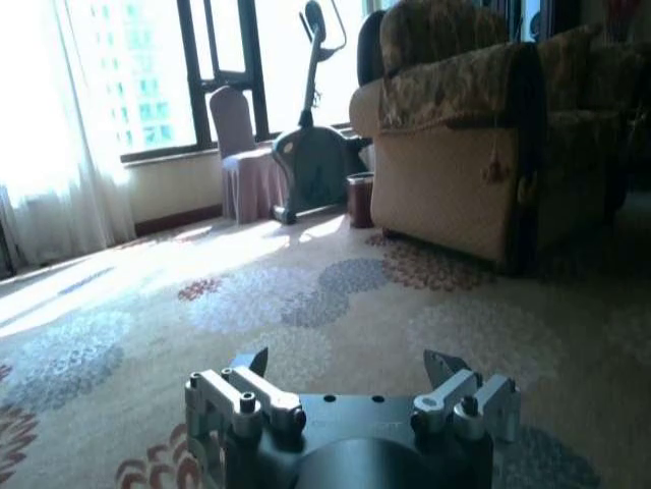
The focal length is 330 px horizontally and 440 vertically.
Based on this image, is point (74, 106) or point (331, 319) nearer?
point (331, 319)

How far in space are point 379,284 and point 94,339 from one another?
3.868 ft

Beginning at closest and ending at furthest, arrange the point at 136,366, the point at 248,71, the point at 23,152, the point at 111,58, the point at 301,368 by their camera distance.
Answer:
the point at 301,368 → the point at 136,366 → the point at 23,152 → the point at 111,58 → the point at 248,71

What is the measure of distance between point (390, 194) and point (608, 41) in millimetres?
2251

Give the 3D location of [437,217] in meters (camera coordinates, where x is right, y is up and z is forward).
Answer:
(0.511, 0.107, 1.563)

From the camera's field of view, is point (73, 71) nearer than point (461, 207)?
No

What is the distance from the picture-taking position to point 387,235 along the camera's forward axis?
199.5 centimetres

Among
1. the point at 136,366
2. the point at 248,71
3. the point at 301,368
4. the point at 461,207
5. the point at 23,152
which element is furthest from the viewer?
the point at 248,71

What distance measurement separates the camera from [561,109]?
5.389ft

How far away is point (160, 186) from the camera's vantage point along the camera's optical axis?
296.0 centimetres

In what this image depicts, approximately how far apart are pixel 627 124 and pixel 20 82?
145.90 inches

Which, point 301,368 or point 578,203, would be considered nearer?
point 301,368

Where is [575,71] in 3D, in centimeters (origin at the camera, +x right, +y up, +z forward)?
(122.1, 65.5, 163.5)

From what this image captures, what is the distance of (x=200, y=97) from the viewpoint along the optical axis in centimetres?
319.3

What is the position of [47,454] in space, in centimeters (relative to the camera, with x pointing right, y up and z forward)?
(-70.2, -38.6, 81.9)

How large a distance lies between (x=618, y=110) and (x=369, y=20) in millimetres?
1228

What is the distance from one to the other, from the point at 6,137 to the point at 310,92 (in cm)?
220.6

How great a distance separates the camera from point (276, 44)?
11.472 ft

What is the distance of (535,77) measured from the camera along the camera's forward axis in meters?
1.181

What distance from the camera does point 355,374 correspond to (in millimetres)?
939

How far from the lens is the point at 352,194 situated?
220.9cm

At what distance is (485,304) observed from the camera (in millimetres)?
1186

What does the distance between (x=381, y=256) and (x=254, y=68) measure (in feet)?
7.961
